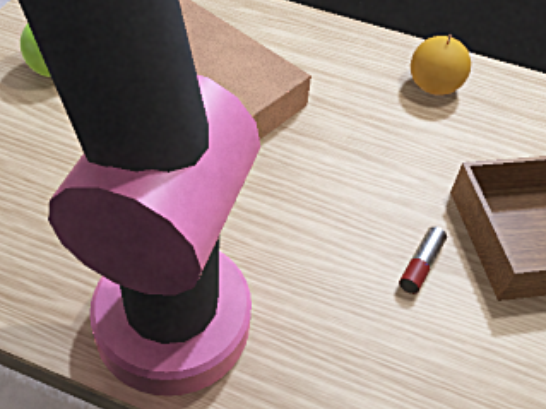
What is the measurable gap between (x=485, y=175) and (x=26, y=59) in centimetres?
46.5

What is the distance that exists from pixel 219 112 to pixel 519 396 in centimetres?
32.1

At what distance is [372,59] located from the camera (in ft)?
2.49

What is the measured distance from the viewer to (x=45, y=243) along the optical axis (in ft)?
1.87

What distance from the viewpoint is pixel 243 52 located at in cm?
68.4

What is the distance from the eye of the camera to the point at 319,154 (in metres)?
0.66

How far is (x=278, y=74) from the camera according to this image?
66.5cm

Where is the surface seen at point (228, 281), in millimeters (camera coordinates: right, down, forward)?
(-34, 59, 518)

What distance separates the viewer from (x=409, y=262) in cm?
56.7

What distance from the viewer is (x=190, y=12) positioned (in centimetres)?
72.0

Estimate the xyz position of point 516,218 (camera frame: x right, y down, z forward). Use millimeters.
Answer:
(225, 12, 619)

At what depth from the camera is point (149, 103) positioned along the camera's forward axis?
0.32 m

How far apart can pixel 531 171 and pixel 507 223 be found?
0.06 metres
